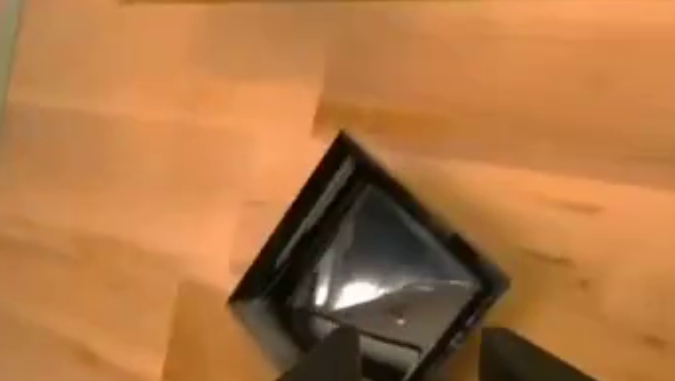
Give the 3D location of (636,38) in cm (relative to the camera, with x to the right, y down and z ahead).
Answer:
(7.0, -3.5, 14.8)

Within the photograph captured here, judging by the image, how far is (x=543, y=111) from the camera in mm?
158

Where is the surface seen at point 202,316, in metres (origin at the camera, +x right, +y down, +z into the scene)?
(-0.045, 0.043, 0.215)

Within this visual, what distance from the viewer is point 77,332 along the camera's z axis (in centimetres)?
25.2

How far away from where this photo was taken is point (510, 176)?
0.161 meters

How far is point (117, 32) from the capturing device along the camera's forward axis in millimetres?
266

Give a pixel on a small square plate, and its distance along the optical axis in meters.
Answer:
[366, 281], 0.176 meters

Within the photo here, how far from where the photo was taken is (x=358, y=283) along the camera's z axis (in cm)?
17.7

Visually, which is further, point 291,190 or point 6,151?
point 6,151

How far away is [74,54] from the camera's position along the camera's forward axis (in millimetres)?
281

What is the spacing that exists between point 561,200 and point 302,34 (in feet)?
0.328

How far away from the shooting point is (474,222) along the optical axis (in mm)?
164

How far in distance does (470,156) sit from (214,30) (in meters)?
0.112

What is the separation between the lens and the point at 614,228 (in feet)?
0.472

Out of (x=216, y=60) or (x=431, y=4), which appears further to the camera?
(x=216, y=60)

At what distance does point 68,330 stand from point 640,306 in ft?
0.701

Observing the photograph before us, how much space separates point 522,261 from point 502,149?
2.9 centimetres

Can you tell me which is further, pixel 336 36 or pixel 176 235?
pixel 176 235
